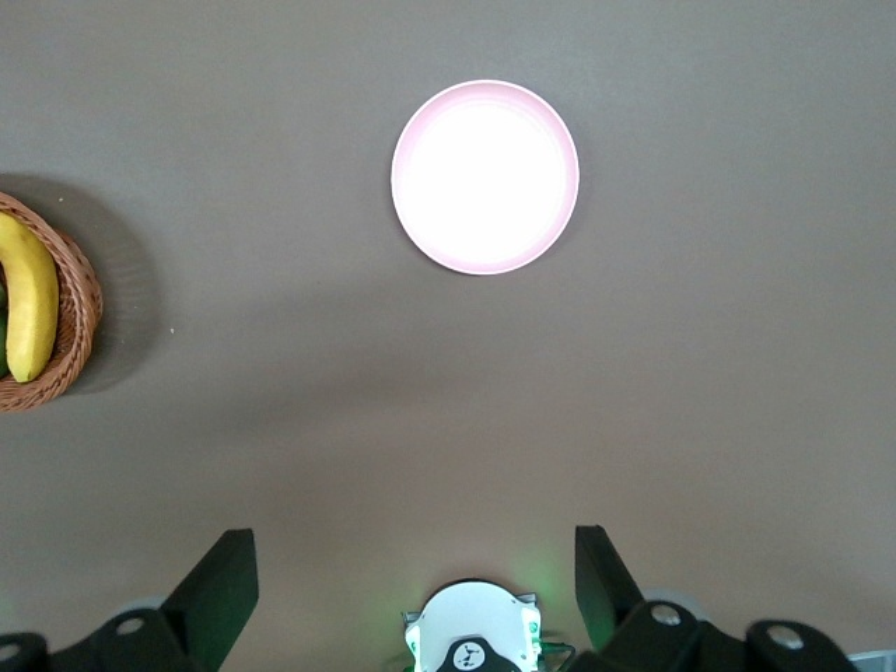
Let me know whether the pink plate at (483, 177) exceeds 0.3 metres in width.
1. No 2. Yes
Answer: 1.
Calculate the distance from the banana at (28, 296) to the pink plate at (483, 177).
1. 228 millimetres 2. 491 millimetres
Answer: 2.
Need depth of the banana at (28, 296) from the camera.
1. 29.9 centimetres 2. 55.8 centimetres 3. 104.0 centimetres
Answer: 2.
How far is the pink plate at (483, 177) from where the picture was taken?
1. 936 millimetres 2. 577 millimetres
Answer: 2.
